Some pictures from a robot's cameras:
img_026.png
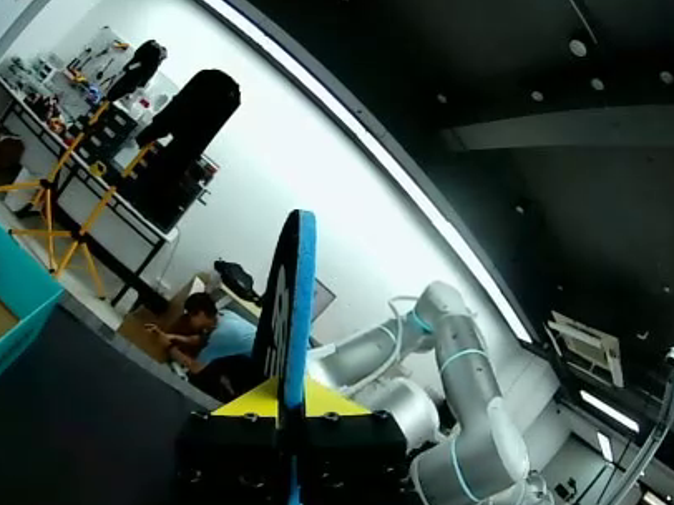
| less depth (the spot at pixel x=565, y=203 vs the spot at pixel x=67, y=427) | the spot at pixel x=67, y=427 |
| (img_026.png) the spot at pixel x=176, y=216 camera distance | 2.51 m |
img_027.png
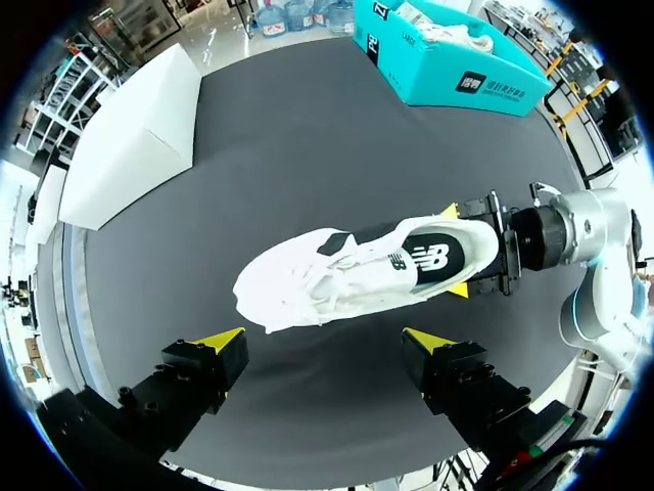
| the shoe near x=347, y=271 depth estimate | 0.20 m |
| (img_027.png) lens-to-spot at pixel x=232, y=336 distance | 0.09 m |
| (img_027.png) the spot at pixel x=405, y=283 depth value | 0.19 m |
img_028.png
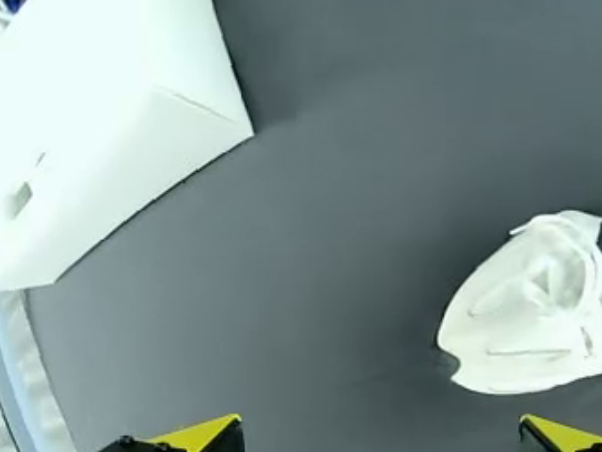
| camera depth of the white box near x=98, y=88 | 0.22 m |
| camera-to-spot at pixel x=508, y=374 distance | 0.19 m |
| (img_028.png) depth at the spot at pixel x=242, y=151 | 0.34 m |
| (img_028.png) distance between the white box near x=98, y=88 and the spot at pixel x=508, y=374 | 0.32 m |
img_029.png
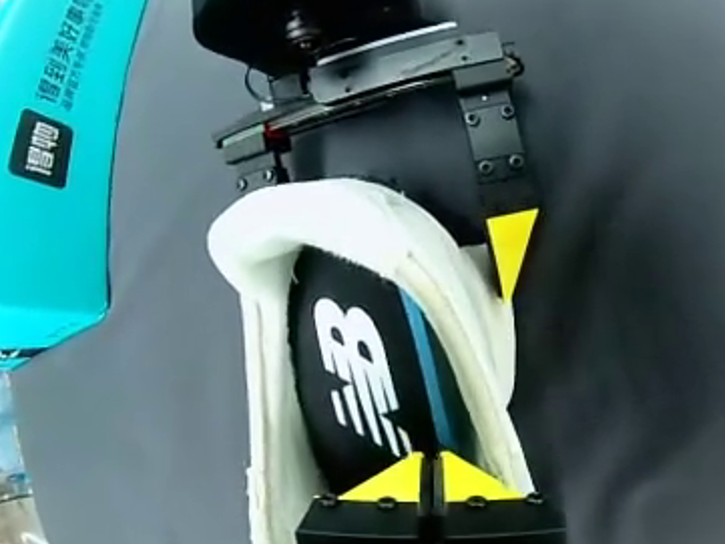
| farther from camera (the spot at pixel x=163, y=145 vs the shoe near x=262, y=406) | the spot at pixel x=163, y=145 |
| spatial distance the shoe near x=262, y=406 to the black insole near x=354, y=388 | 0.03 m |
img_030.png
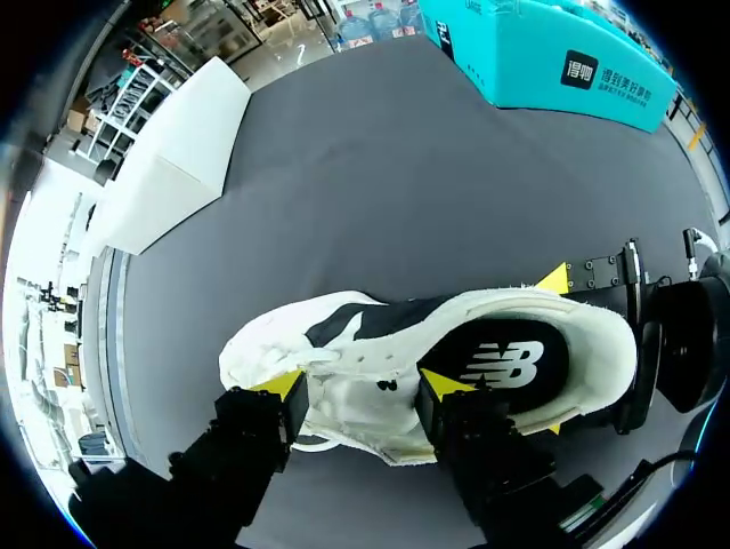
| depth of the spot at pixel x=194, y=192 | 0.28 m |
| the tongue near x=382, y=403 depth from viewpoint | 0.11 m |
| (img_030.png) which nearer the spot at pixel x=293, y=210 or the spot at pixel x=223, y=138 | the spot at pixel x=293, y=210 |
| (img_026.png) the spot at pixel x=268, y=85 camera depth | 3.01 m |
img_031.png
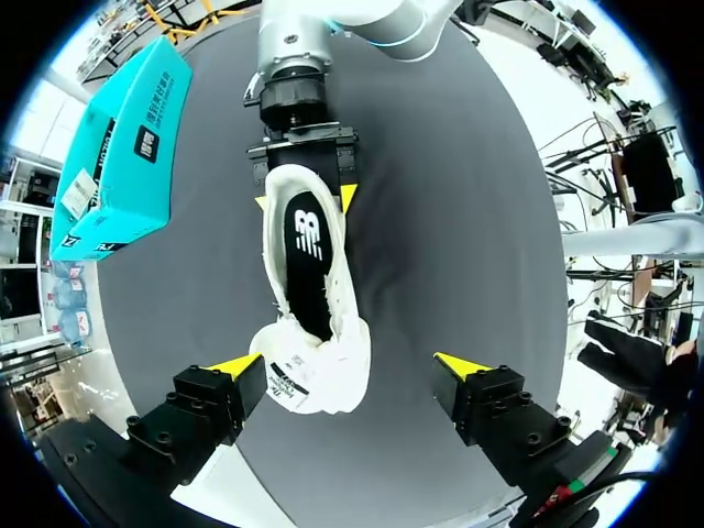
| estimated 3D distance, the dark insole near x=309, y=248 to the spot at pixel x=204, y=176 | 0.23 m |
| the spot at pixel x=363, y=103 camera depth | 0.30 m |
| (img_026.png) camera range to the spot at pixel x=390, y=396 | 0.40 m |
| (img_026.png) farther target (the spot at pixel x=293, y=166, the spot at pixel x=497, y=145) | the spot at pixel x=293, y=166 |
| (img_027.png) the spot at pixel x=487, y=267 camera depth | 0.22 m |
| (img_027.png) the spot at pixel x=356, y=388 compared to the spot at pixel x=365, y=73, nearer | the spot at pixel x=356, y=388 |
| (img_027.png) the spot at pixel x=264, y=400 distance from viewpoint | 0.26 m |
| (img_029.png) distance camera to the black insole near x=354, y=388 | 0.12 m |
